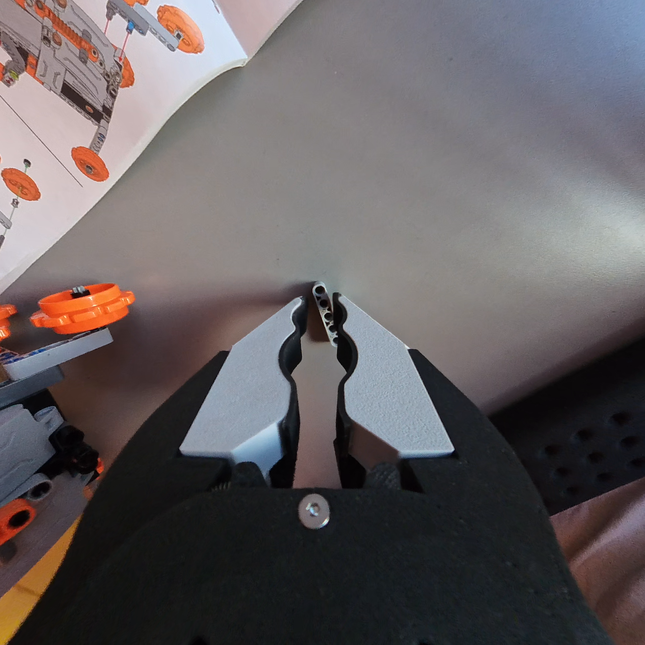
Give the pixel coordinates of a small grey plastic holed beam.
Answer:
[326,314]

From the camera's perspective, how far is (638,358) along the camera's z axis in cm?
16.2

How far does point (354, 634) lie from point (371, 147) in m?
0.159

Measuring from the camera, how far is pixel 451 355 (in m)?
0.173

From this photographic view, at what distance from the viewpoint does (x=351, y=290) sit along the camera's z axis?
156 mm

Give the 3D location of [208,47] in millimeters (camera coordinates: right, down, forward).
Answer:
(-45, -109, 107)

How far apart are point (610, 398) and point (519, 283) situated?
90 mm

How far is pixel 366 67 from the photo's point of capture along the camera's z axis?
0.119 m

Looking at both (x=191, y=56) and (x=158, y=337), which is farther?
(x=158, y=337)

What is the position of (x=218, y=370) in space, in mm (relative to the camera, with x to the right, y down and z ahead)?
(-34, 15, 87)

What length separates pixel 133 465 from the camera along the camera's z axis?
0.061m

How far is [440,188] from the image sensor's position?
137mm

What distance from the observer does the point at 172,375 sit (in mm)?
174

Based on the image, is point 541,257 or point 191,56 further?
point 541,257

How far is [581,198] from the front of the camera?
139 millimetres

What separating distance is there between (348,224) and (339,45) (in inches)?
2.85

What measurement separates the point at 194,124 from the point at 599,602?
420 millimetres

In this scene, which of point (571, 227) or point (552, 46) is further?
point (571, 227)
